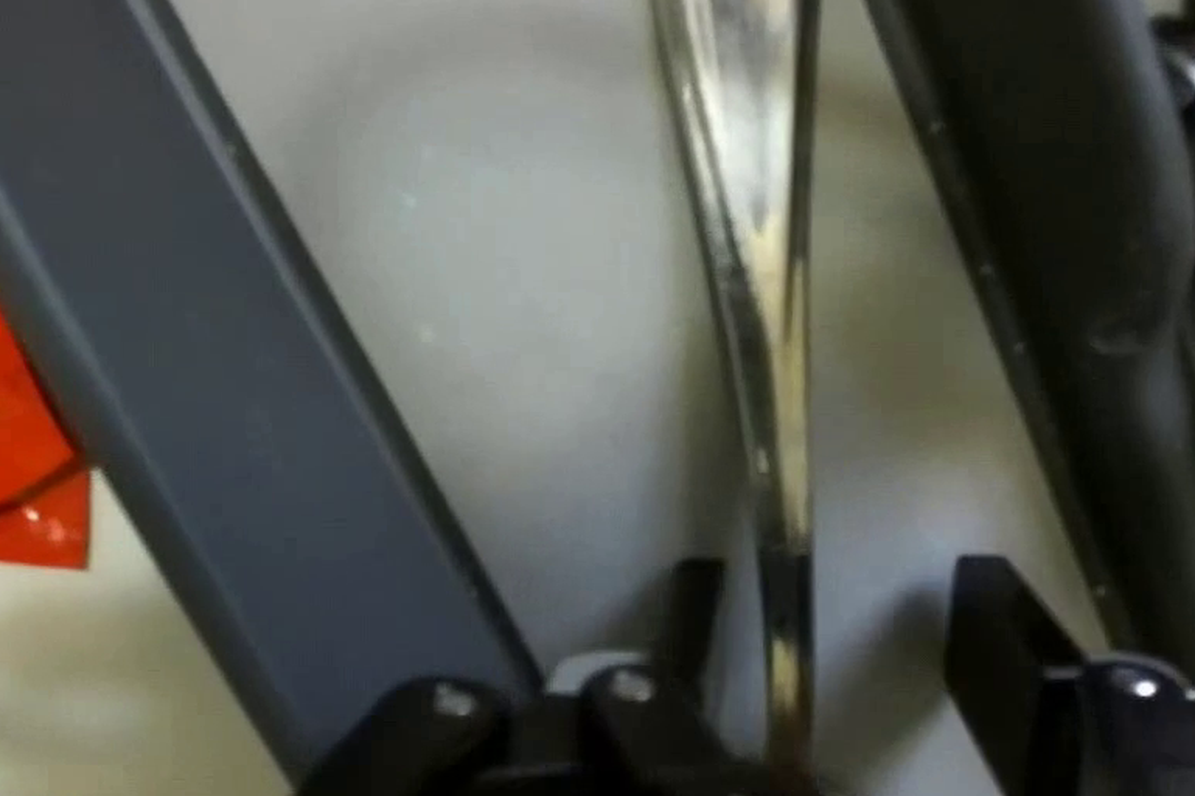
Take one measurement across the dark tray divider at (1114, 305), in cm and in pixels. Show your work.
Physical size: about 2.9 cm
Edges: (999, 350), (1193, 276)
Apparent size = sqrt((1193 - 999)^2 + (350 - 276)^2) = 208 px
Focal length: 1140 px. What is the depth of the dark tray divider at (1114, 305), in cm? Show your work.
Depth = focal length * physical size / apparent size = 1140 * 2.9 / 208 = 15.9 cm
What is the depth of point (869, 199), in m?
0.16
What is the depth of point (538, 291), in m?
0.16
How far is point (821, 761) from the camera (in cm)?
18.3
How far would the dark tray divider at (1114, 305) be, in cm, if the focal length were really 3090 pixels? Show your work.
Depth = focal length * physical size / apparent size = 3090 * 2.9 / 208 = 43.1 cm
